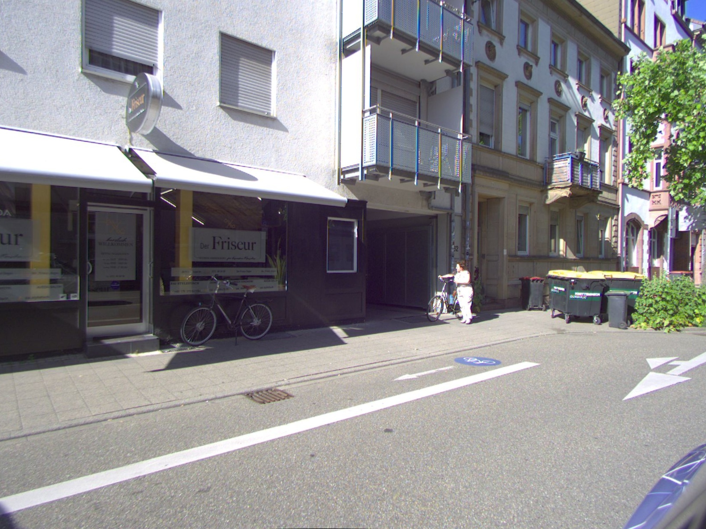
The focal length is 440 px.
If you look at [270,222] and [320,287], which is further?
[320,287]

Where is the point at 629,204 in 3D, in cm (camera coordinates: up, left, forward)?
(271, -1300, 2155)

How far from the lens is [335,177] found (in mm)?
9782

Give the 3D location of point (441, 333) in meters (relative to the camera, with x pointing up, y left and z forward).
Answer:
(-1.42, -1.88, 9.50)

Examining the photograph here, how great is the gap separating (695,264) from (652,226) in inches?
316

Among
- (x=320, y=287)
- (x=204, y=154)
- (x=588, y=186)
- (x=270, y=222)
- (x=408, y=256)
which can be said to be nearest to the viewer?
(x=204, y=154)

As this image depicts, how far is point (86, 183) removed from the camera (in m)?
4.87

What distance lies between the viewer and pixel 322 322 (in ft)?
31.3

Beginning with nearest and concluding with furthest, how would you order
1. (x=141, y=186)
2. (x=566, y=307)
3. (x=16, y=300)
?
(x=141, y=186), (x=16, y=300), (x=566, y=307)

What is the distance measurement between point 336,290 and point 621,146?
1787 cm

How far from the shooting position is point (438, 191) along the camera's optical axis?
12.2m

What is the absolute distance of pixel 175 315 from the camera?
738 cm

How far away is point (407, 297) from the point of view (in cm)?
1361

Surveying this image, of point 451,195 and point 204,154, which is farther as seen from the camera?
point 451,195

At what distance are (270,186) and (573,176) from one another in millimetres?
12346

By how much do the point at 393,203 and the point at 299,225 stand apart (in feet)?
9.79

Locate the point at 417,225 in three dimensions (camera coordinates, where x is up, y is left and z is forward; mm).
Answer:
(1130, -1912, 13214)

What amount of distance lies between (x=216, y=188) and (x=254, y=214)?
150 inches

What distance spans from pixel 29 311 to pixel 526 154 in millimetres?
15165

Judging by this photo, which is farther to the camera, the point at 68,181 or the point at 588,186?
the point at 588,186

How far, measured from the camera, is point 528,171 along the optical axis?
15.4m

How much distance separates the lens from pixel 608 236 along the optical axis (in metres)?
20.4

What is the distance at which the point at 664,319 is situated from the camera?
37.4 ft
